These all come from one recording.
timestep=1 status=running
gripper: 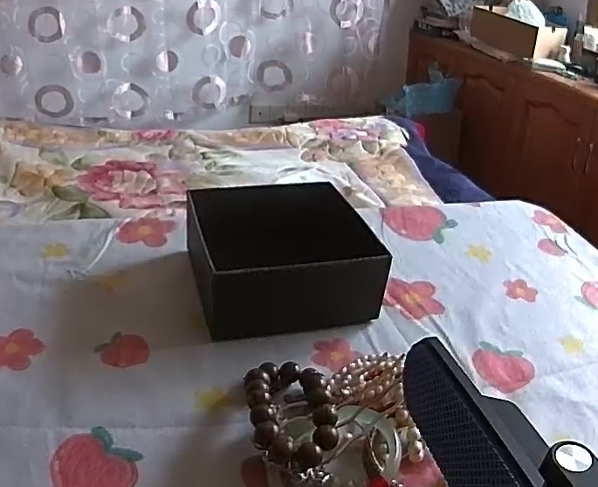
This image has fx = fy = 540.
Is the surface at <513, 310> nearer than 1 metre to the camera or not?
yes
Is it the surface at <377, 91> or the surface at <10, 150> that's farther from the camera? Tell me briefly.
The surface at <377, 91> is farther.
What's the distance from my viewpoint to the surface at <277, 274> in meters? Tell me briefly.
Depth: 0.34 metres.
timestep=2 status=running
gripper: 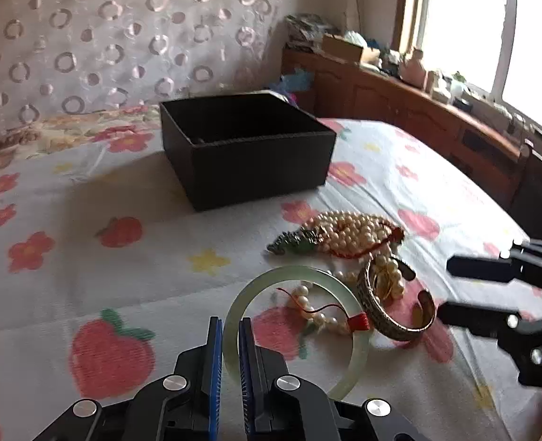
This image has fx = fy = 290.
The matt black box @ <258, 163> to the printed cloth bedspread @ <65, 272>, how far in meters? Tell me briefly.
Roughly 0.16 metres.
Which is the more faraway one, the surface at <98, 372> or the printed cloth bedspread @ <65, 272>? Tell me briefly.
It's the printed cloth bedspread @ <65, 272>.
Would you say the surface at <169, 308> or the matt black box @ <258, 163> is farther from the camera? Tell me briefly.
That would be the matt black box @ <258, 163>.
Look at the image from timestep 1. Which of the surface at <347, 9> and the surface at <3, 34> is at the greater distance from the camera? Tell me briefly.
The surface at <347, 9> is further.
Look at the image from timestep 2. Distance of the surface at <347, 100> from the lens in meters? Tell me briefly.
Maybe 1.67 metres.
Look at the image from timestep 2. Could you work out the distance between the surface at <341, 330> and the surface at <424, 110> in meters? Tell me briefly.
roughly 1.45 metres
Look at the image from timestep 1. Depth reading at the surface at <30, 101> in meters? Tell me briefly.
Somewhere near 1.92 metres.
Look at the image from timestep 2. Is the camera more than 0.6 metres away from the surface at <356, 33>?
yes
